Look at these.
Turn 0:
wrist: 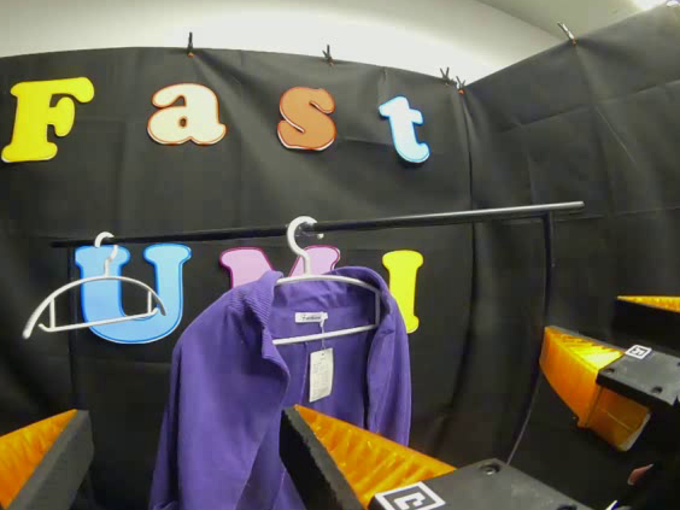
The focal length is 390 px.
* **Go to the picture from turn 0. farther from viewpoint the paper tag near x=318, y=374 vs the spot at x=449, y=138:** the spot at x=449, y=138
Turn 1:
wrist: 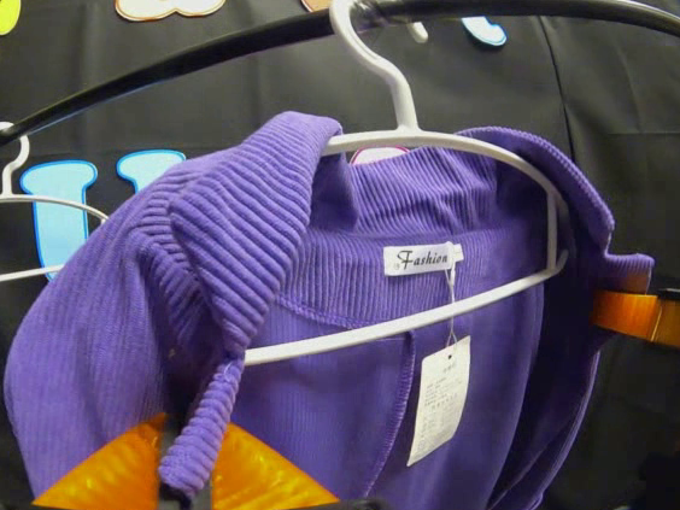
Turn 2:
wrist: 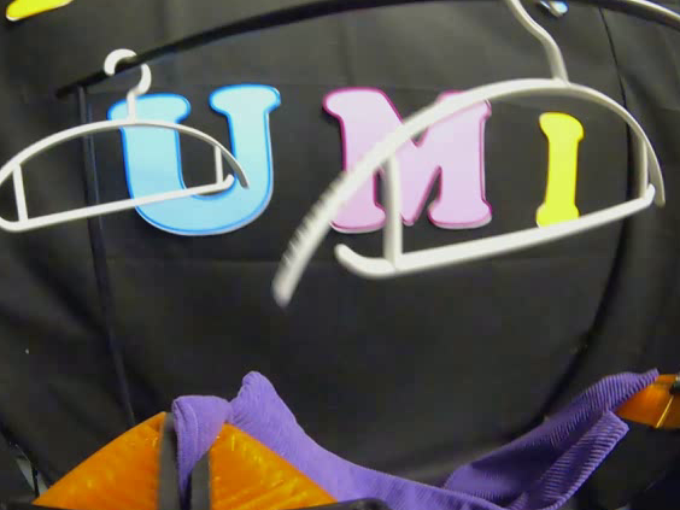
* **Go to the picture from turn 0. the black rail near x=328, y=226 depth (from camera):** 56.0 centimeters
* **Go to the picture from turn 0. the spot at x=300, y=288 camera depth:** 58.5 centimeters
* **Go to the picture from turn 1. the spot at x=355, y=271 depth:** 18.9 centimeters
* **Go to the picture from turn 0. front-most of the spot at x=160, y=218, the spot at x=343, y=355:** the spot at x=343, y=355
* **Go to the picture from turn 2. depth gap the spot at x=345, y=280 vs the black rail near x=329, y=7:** 53.2 centimeters
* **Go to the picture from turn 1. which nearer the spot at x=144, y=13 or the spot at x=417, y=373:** the spot at x=417, y=373
